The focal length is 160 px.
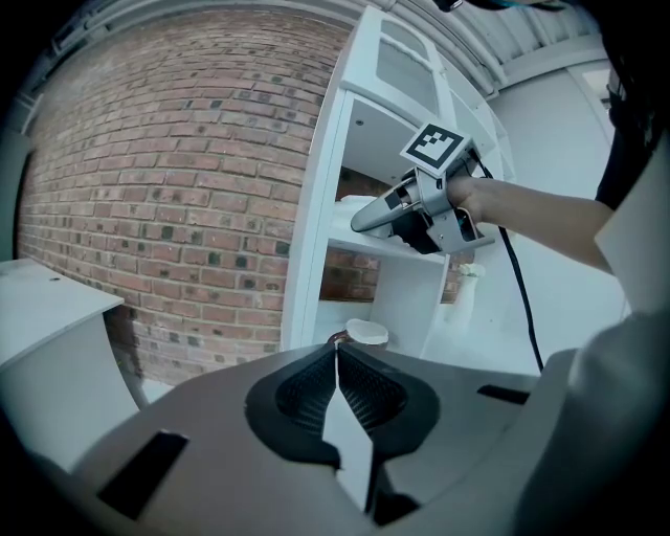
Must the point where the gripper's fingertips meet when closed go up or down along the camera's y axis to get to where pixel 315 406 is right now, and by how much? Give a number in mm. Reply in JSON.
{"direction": "down", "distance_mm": 32}

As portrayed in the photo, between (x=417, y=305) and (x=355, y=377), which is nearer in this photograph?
(x=355, y=377)

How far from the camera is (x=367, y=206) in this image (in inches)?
7.79

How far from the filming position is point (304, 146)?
444mm

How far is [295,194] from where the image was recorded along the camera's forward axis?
0.463 meters

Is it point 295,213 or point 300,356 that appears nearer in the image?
point 300,356

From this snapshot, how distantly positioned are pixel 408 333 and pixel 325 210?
339 millimetres

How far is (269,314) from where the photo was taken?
48.5 centimetres

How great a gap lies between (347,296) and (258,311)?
0.311m

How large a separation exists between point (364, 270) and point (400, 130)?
1.466ft

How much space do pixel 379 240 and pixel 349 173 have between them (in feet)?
1.325

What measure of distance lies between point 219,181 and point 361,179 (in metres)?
0.472

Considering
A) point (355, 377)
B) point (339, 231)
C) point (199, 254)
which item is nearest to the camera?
point (355, 377)

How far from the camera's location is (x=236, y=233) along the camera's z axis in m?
0.418

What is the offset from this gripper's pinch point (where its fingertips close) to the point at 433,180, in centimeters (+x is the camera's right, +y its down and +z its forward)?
(9.8, -14.6, 3.0)

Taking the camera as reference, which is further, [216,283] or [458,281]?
[458,281]

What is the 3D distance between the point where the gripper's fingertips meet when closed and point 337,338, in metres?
0.188

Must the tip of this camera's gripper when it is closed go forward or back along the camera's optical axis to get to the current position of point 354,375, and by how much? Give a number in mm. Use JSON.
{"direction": "back", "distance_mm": 23}

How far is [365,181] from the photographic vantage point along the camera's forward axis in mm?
535

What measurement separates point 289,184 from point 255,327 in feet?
1.555

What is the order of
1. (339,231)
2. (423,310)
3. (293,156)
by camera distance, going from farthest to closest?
(293,156)
(423,310)
(339,231)

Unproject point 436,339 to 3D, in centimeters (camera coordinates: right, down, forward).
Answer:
(43.3, 31.2, 57.6)

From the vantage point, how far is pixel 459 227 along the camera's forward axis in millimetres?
144

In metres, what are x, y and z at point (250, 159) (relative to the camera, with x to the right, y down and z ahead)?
(-0.259, -0.331, 0.397)

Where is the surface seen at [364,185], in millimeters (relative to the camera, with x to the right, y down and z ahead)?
(109, -299, 536)

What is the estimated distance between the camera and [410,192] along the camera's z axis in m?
0.164

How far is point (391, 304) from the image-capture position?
0.427 m
